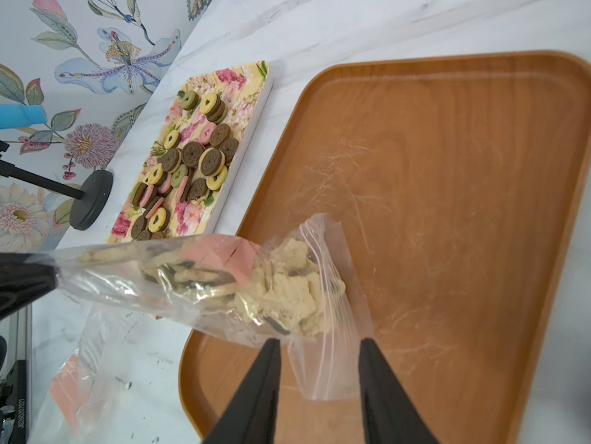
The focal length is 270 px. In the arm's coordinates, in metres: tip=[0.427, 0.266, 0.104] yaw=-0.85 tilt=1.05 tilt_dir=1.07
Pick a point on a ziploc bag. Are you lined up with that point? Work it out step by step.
Ziploc bag: at (310, 291)
Spot straight below the gripper: (392, 359)
Error right in the image ≈ -0.031 m
Error up in the image ≈ 0.031 m
Image right, in the arm's axes = (cos(yaw), sin(yaw)) = (cos(-0.85), sin(-0.85)) = (0.660, -0.751)
Image up, in the arm's axes = (-sin(yaw), cos(yaw)) = (0.751, 0.660)
Move = error right × image right + error up × image up = -0.031 × (0.660, -0.751) + 0.031 × (0.751, 0.660) = (0.003, 0.044) m
Target = tip + move = (0.427, 0.266) + (0.003, 0.044) = (0.430, 0.310) m
Distance to move = √(0.003² + 0.044²) = 0.044 m
Lined up (within 0.02 m)? 0.044 ≥ 0.02, so no
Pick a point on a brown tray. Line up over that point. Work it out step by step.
Brown tray: at (442, 151)
Spot straight below the gripper: (392, 359)
Error right in the image ≈ 0.051 m
Error up in the image ≈ 0.117 m
Image right, in the arm's axes = (cos(yaw), sin(yaw)) = (cos(-0.85), sin(-0.85)) = (0.660, -0.751)
Image up, in the arm's axes = (-sin(yaw), cos(yaw)) = (0.751, 0.660)
Move = error right × image right + error up × image up = 0.051 × (0.660, -0.751) + 0.117 × (0.751, 0.660) = (0.122, 0.039) m
Target = tip + move = (0.427, 0.266) + (0.122, 0.039) = (0.549, 0.305) m
Distance to move = √(0.122² + 0.039²) = 0.128 m
Lined up before moving (within 0.02 m)? 0.128 ≥ 0.02, so no
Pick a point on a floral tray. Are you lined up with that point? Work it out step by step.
Floral tray: at (240, 84)
Spot straight below the gripper: (392, 359)
Error right in the image ≈ -0.169 m
Error up in the image ≈ 0.304 m
Image right, in the arm's axes = (cos(yaw), sin(yaw)) = (cos(-0.85), sin(-0.85)) = (0.660, -0.751)
Image up, in the arm's axes = (-sin(yaw), cos(yaw)) = (0.751, 0.660)
Move = error right × image right + error up × image up = -0.169 × (0.660, -0.751) + 0.304 × (0.751, 0.660) = (0.117, 0.328) m
Target = tip + move = (0.427, 0.266) + (0.117, 0.328) = (0.544, 0.594) m
Distance to move = √(0.117² + 0.328²) = 0.348 m
Lined up (within 0.02 m)? 0.348 ≥ 0.02, so no
